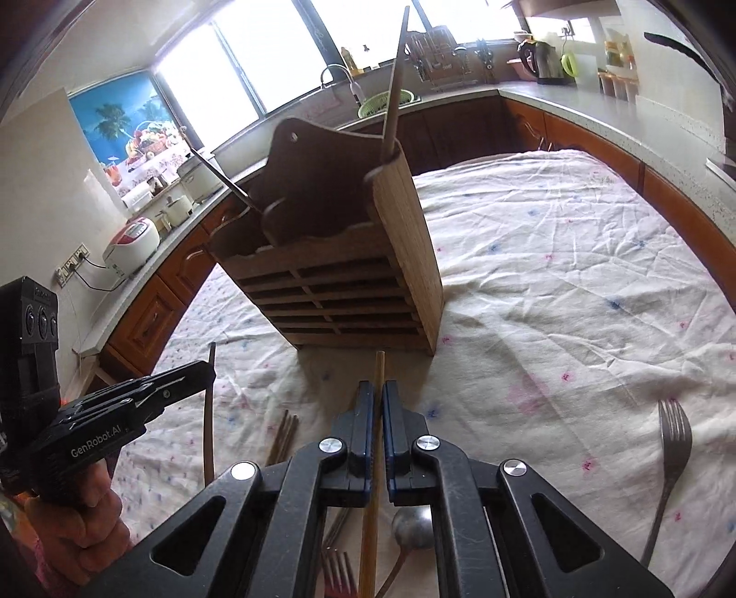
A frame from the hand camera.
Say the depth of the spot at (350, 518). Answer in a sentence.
The z-distance from the camera to the spot at (350, 518) is 0.147 m.
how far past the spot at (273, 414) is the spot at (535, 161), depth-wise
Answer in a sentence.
The offset in depth of the spot at (535, 161) relative to the spot at (273, 414) is 0.120 m.
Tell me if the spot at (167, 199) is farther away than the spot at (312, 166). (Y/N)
Y
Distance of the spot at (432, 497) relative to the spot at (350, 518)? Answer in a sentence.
Taking depth into account, the spot at (350, 518) and the spot at (432, 497) are 0.116 m apart.
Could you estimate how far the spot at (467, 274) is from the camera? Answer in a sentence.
By my estimate, the spot at (467, 274) is 0.250 m from the camera.
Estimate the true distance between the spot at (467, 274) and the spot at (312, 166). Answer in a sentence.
The Euclidean distance from the spot at (467, 274) to the spot at (312, 166) measures 0.163 m.
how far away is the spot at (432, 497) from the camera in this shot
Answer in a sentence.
From the viewpoint of this photo, the spot at (432, 497) is 0.067 m away.
